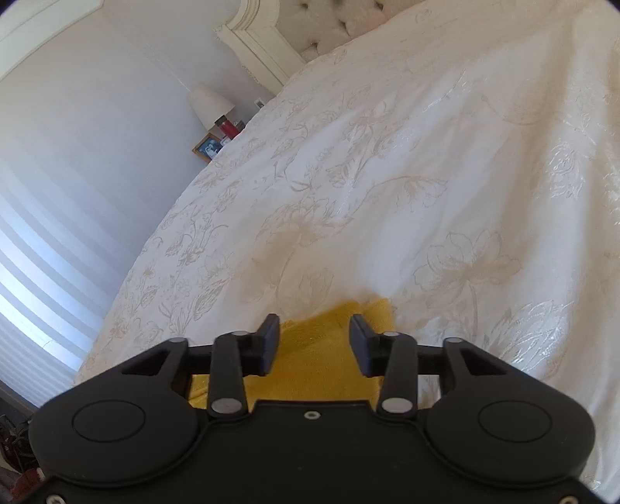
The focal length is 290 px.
Input: Can you tell me which is farther away, the spot at (255, 132) or the yellow cloth at (318, 361)?
Output: the spot at (255, 132)
Input: Compute the depth of the spot at (329, 275) in camera coordinates. Answer in inches. No need to be exact.
Output: around 10 inches
Input: What is the depth value of the spot at (186, 214) in inches? No need to be exact.
Output: around 26 inches
